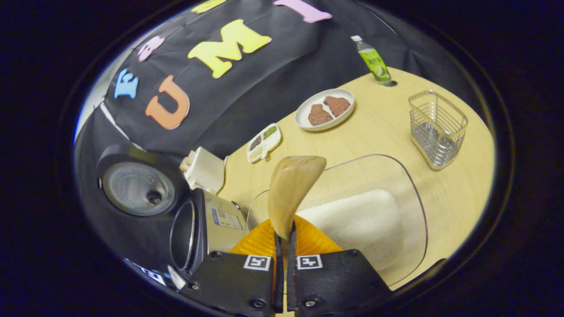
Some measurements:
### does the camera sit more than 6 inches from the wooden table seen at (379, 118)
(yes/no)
yes

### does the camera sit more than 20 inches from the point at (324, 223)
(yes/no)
no

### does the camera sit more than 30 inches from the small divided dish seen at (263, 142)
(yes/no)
no

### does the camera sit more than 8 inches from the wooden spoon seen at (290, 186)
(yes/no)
no

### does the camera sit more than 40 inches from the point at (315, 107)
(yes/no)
no

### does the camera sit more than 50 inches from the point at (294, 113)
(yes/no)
no

